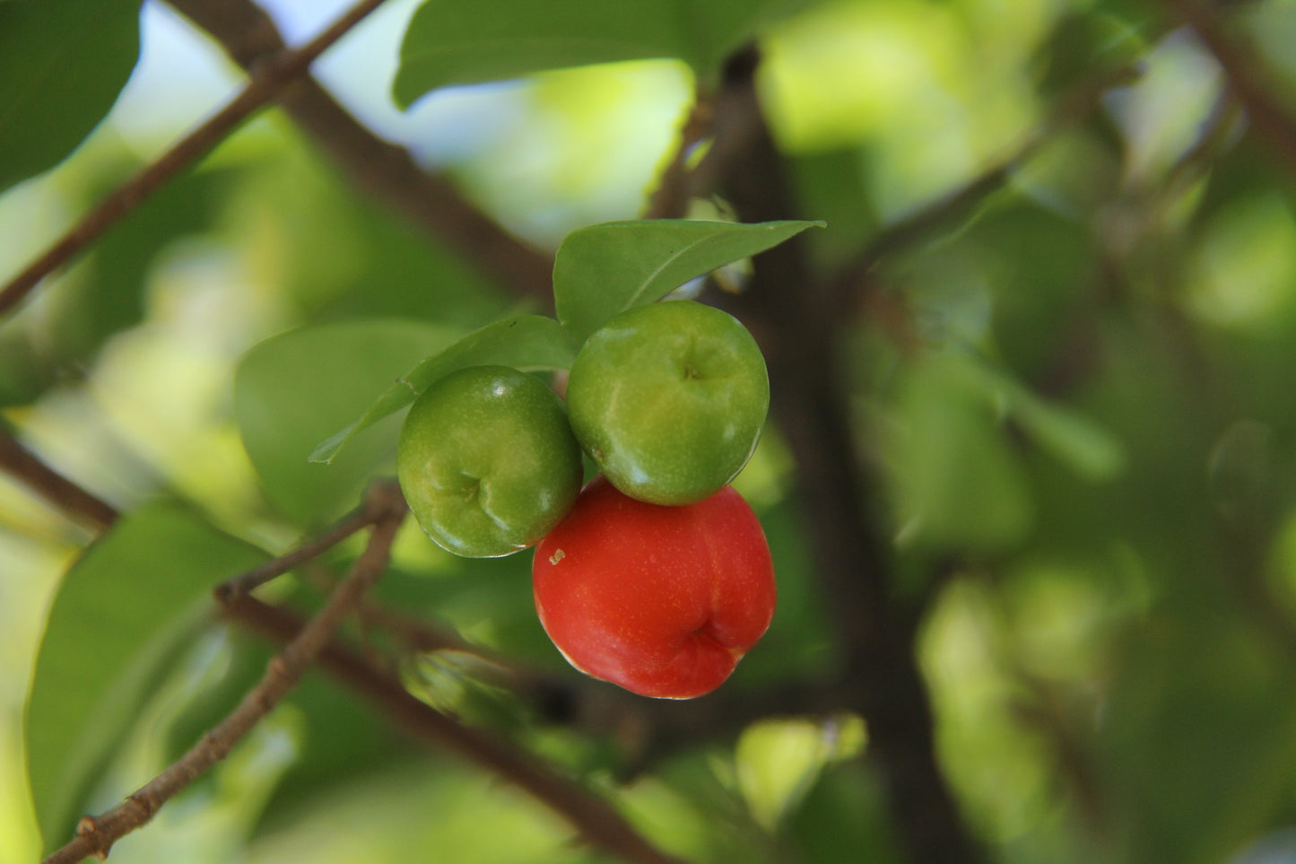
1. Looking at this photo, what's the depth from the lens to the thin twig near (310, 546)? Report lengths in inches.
6.0 in
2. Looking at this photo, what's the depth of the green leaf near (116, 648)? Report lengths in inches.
7.4 in
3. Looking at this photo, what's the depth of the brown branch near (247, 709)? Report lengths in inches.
6.0 in
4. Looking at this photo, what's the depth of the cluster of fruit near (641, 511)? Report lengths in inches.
6.2 in
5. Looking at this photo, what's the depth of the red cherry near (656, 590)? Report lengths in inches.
6.1 in
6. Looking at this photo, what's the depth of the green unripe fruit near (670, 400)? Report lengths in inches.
5.8 in
